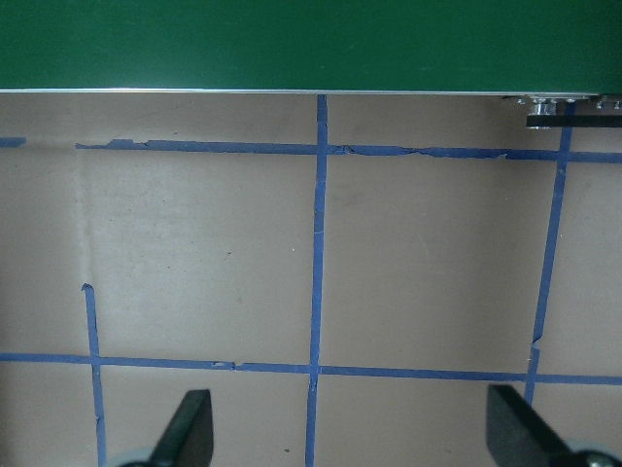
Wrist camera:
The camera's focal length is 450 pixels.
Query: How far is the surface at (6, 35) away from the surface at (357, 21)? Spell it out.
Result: Twenty-nine centimetres.
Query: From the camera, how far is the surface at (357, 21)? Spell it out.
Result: Thirty-six centimetres.
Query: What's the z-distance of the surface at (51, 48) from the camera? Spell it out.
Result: Thirty-seven centimetres.
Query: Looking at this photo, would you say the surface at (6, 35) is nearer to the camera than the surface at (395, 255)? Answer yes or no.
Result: Yes.
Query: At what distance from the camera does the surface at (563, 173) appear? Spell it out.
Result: Forty-five centimetres.
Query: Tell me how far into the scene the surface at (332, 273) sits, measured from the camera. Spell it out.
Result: Forty-eight centimetres.
